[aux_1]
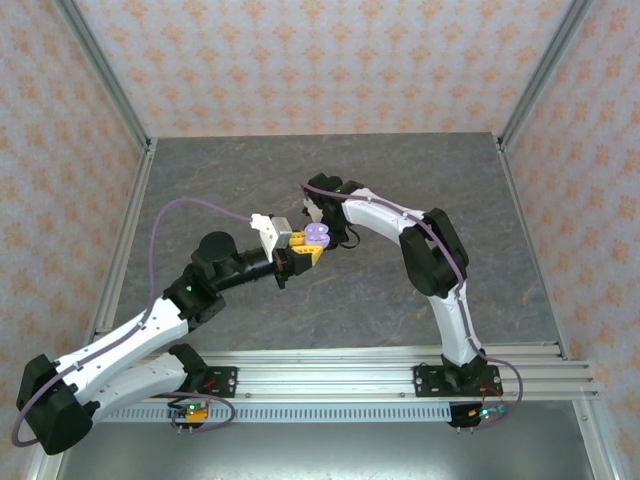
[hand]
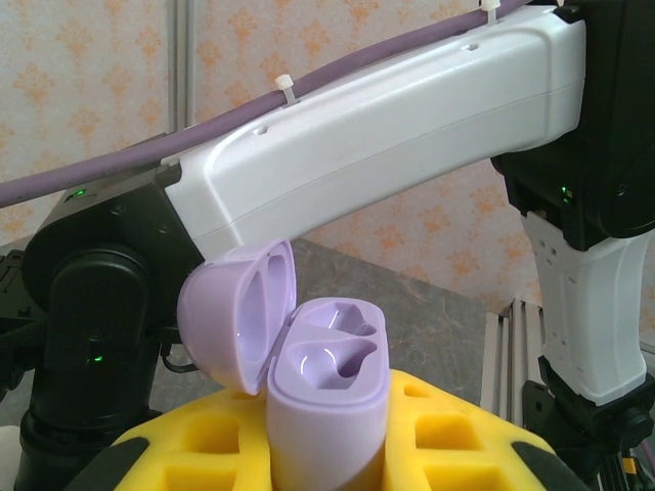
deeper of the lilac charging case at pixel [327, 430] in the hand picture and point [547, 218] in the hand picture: point [547, 218] in the hand picture
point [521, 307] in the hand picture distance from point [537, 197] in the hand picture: 51 cm
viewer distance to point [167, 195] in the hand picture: 15 cm
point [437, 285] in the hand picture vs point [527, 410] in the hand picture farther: point [437, 285] in the hand picture
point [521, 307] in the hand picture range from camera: 69 cm
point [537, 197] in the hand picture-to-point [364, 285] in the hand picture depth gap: 43 cm
